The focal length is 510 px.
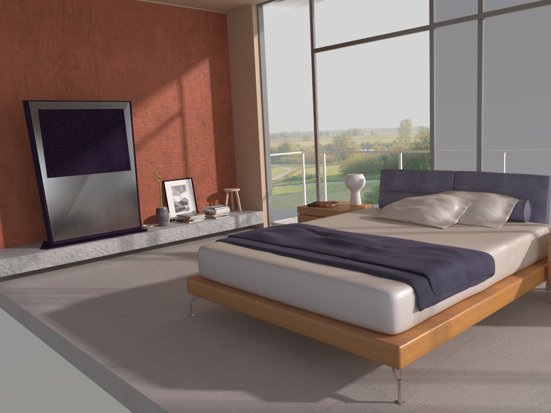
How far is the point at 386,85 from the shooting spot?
23.9 meters

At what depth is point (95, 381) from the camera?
11.0 feet

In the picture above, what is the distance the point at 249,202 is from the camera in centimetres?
758

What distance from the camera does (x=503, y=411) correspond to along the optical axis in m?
2.46

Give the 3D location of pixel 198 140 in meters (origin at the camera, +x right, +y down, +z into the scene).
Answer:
(-1.09, -0.95, 7.23)

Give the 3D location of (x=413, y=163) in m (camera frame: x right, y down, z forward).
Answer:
(6.69, -2.10, 24.53)

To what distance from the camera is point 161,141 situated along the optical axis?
22.4 ft

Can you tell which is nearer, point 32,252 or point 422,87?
point 32,252

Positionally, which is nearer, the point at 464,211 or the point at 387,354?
the point at 387,354

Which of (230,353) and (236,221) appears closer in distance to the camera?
(230,353)

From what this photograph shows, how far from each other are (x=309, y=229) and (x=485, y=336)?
60.3 inches

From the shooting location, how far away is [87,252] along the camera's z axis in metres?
5.66

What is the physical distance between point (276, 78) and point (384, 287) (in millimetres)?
21930

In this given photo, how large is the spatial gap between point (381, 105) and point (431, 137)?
19475 mm

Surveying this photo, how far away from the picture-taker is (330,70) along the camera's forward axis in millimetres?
23705

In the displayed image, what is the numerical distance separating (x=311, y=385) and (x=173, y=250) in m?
3.83

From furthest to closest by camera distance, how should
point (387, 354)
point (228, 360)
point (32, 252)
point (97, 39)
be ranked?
1. point (97, 39)
2. point (32, 252)
3. point (228, 360)
4. point (387, 354)

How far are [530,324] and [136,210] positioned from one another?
4418mm

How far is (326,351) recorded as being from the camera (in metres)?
3.23

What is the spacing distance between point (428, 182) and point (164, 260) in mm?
3040

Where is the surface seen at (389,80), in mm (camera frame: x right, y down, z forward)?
(5383, -5964, 23905)

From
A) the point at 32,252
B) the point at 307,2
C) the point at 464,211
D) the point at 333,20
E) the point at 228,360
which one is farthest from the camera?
the point at 333,20

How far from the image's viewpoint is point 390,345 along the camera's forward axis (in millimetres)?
2568
